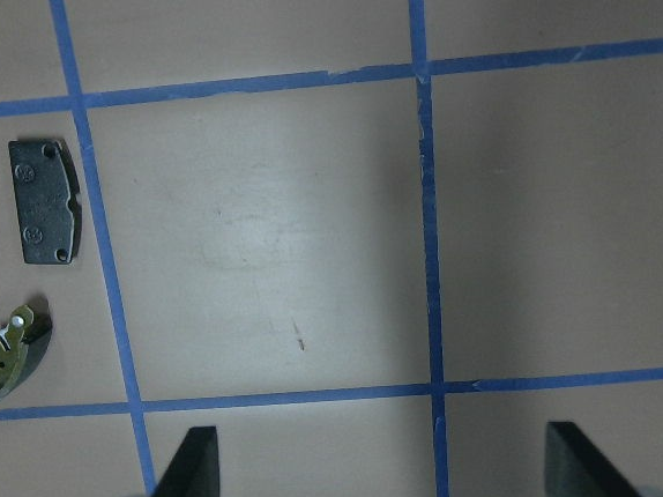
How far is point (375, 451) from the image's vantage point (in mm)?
435

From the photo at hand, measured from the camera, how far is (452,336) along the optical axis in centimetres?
40.7

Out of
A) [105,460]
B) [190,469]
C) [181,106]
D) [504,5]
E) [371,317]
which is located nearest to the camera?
[190,469]

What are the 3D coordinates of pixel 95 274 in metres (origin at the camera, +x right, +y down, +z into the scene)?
(-0.178, 0.020, 0.407)

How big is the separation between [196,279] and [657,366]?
0.36 meters

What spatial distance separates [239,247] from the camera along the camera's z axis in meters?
0.40

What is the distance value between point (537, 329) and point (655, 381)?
0.10m

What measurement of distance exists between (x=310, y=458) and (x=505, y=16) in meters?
0.36

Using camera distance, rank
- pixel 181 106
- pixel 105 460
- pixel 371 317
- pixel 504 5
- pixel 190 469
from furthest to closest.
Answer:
pixel 105 460
pixel 371 317
pixel 181 106
pixel 504 5
pixel 190 469

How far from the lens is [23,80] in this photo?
37.3cm

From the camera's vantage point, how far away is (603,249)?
1.262 ft

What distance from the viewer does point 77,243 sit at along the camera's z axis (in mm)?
398

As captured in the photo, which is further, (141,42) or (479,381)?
(479,381)

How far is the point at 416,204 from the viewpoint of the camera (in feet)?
1.26

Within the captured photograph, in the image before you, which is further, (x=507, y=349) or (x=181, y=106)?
(x=507, y=349)

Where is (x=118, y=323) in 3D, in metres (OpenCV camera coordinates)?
(-0.165, 0.058, 0.417)

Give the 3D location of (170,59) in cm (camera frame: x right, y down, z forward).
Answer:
(-11.0, -12.9, 36.5)

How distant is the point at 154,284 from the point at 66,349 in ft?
0.30

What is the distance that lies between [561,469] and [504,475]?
0.34m

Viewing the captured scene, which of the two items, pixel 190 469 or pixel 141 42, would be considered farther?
pixel 141 42

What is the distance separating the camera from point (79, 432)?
44.3 centimetres

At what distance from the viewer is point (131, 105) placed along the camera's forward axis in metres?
0.37

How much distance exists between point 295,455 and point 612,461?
0.26m
